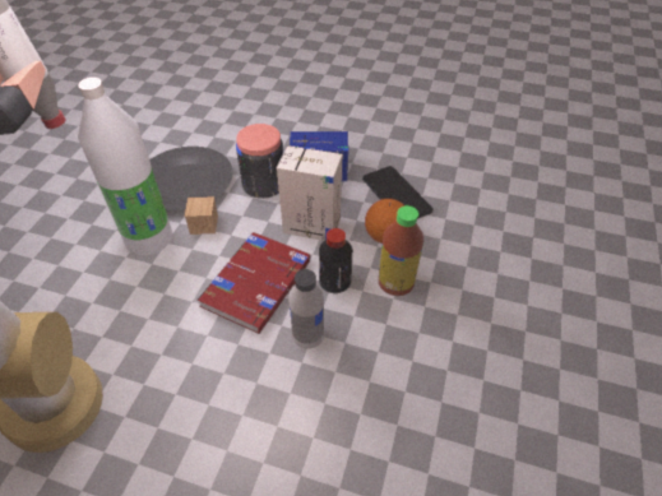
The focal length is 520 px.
Seen from the camera, the book seen at x=254, y=282 lies at a depth of 0.86 metres.
Seen from the camera, the bottle seen at x=123, y=171 lies at a depth of 0.78 metres.
Seen from the camera, the point at x=139, y=184 lies at a depth of 0.81 metres.
Seen from the camera, the point at x=40, y=390 lies at a depth of 0.59 metres.
Seen from the camera, the point at x=78, y=365 lies at a depth of 0.73 metres.
Seen from the camera, the point at x=458, y=482 lies at a depth of 0.67 metres.
